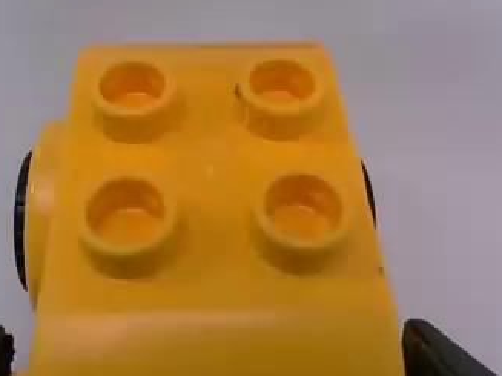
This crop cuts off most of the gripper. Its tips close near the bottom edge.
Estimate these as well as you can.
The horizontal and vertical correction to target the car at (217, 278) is zero centimetres to the right and three centimetres up.
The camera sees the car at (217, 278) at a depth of six centimetres.
